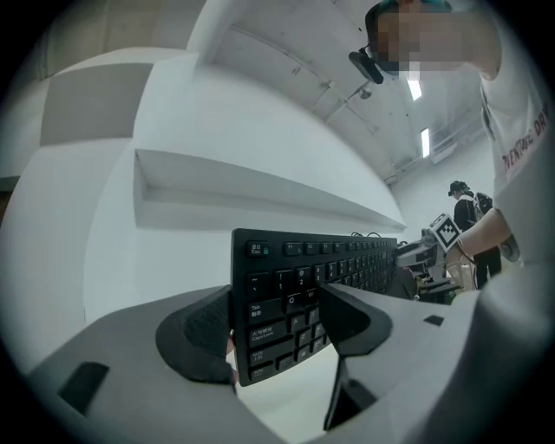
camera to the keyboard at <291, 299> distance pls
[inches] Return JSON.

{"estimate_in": 3.9}

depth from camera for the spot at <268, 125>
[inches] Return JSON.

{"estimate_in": 22.1}

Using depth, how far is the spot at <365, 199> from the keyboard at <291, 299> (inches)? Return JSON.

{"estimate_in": 45.0}

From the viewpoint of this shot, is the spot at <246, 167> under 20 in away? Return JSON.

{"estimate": true}

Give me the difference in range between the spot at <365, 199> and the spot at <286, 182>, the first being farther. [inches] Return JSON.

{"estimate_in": 18.8}

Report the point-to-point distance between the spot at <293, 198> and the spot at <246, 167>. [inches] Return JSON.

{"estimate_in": 11.2}

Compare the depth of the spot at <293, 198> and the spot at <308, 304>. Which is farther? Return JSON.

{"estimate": "spot at <293, 198>"}

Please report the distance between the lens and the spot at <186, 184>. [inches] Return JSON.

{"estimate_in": 14.8}

